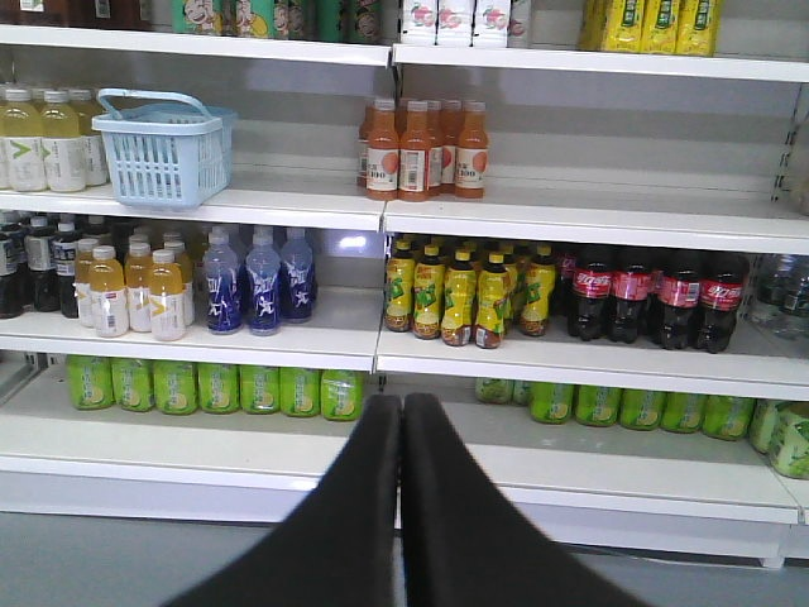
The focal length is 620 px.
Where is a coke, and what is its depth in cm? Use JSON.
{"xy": [594, 264], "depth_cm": 133.7}
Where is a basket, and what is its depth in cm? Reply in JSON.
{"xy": [170, 158], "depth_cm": 109.4}
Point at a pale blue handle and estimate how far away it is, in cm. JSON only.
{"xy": [105, 94], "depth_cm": 106.5}
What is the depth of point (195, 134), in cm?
107.8
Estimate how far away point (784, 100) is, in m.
1.40
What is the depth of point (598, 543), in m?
1.35
